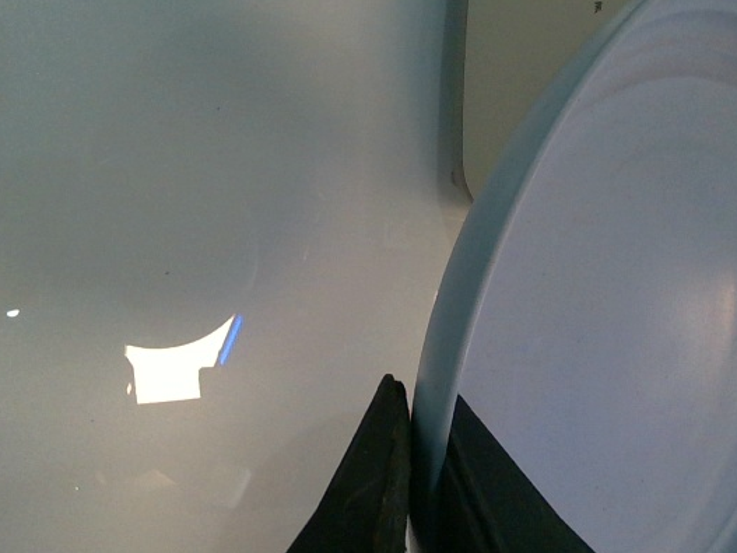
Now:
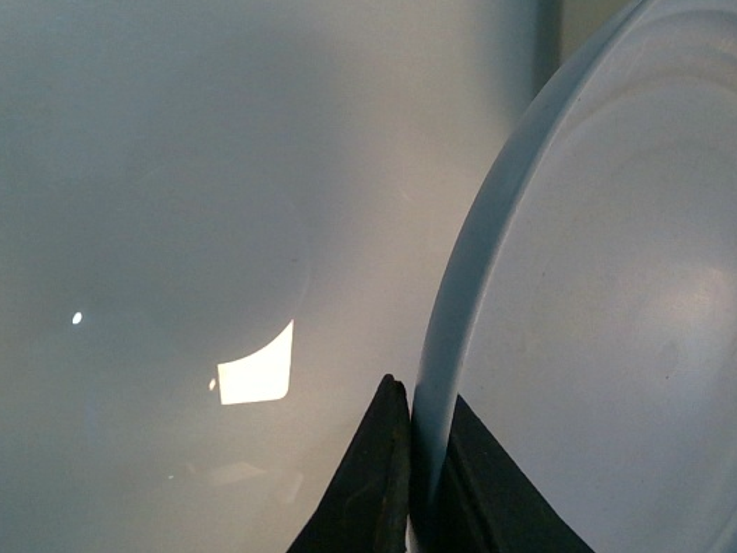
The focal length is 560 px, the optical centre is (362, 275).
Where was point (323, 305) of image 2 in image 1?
[140, 320]
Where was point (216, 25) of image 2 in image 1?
out of view
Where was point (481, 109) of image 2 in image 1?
[332, 104]
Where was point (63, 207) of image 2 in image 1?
out of view
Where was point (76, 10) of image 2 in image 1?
out of view
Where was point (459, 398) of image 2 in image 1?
on the gripper
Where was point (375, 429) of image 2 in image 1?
on the gripper
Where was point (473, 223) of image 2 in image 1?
on the gripper
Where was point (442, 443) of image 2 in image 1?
on the gripper
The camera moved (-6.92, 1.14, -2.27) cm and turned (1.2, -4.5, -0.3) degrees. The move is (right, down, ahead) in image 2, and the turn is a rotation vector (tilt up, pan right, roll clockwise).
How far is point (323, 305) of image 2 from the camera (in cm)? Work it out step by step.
Match in image 1: (140, 320)
Lens distortion: small
With the camera's turn undone = (140, 320) rotated by (-1.2, 4.5, 0.3) degrees = (189, 329)
Parallax in x = 189 - 323 = -134 px
Pixels from centre = 189 - 362 = -173 px
Depth = (focal length * move right - pixels from centre * move ahead) / parallax = (560 * (-6.92) - (-173) * (-2.27)) / (-134) = (-3875.2 - 392.71) / (-134) = -4267.91 / (-134) = 31.9 cm
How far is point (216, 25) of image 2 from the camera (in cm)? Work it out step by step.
Match in image 1: out of view, so can't triangulate
Estimated depth ~ 27.6 cm
